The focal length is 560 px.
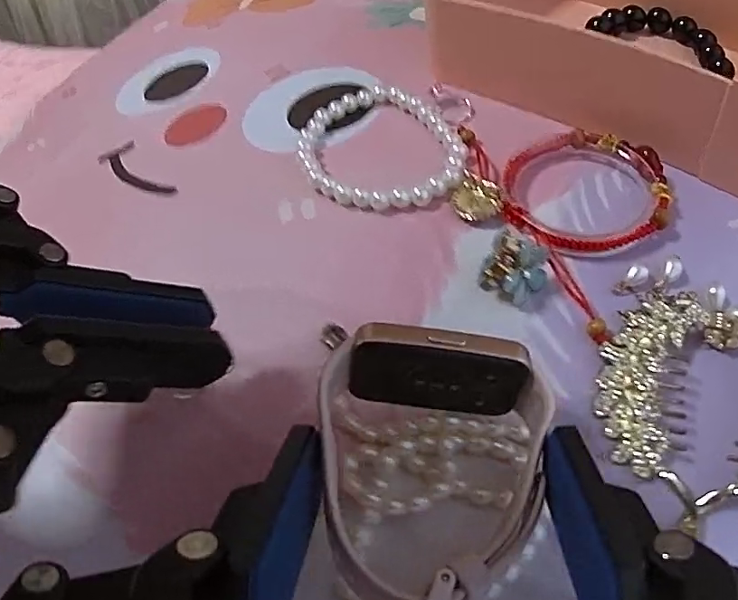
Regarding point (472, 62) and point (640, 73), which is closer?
point (640, 73)

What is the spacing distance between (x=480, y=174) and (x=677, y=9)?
0.178m

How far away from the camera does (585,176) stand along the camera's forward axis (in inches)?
7.79

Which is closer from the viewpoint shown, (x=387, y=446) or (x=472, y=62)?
(x=387, y=446)

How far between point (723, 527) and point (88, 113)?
367mm

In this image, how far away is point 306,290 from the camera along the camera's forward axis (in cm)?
18.7

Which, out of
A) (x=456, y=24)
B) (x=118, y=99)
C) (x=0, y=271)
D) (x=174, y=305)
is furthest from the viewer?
(x=118, y=99)

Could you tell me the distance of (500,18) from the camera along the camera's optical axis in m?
0.198

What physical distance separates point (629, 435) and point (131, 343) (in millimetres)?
130

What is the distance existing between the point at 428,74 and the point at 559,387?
0.172 meters

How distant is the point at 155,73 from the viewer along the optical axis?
12.05 inches

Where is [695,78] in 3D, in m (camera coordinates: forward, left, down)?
(0.160, -0.114, -0.080)

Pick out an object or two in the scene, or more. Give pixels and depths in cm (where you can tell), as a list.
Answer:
- gold pendant [477, 201]: 19.2 cm
- pearl necklace [421, 468]
- small blue flower charm [512, 267]: 16.9 cm
- pink smartwatch [431, 395]: 13.4 cm

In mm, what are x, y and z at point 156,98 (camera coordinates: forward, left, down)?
(287, 125, -114)

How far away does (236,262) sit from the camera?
0.200 meters

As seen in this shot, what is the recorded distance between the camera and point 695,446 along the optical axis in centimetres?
13.2

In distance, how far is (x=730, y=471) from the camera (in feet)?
0.412

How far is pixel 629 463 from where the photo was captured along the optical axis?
0.134m
